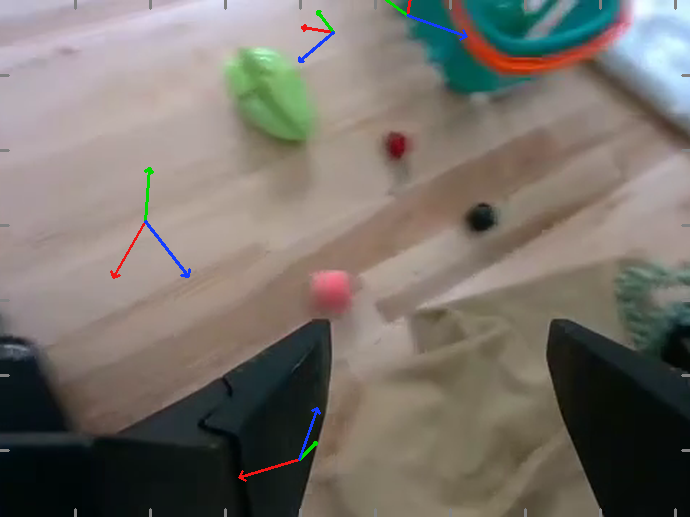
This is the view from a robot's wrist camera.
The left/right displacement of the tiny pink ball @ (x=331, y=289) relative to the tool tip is 6 centimetres left.
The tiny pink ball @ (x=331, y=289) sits 32 centimetres from the camera.
